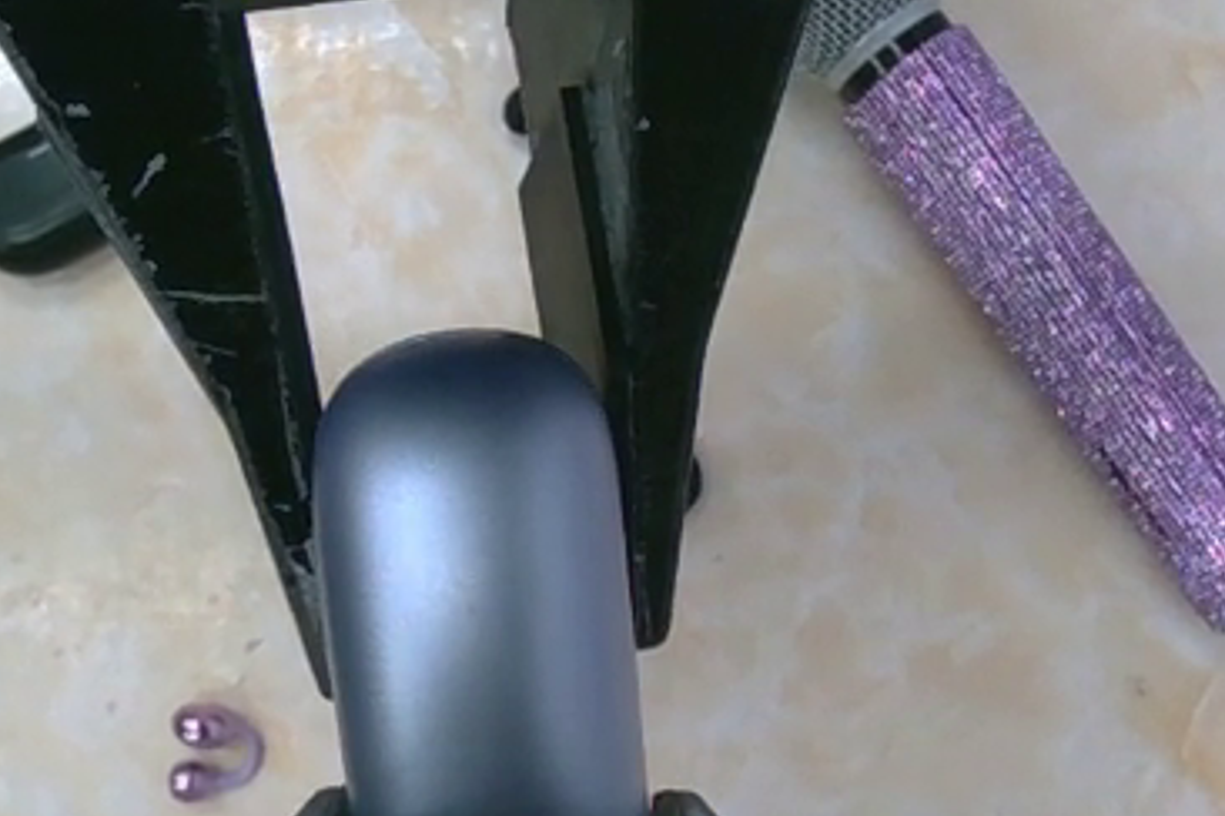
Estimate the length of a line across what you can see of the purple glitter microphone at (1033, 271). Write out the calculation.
Actual span: about 3.7 cm
Edges: (981, 306), (1102, 227)
Span in the image = sqrt((1102 - 981)^2 + (306 - 227)^2) = 145 px
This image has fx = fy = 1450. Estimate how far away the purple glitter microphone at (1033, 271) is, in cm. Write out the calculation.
Distance = focal length * actual span / span in the image = 1450 * 3.7 / 145 = 37.0 cm
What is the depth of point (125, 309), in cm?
43.0
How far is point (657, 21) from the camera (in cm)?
11.4
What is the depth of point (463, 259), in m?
0.429
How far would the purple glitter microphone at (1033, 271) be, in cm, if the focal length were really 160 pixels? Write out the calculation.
Distance = focal length * actual span / span in the image = 160 * 3.7 / 145 = 4.1 cm
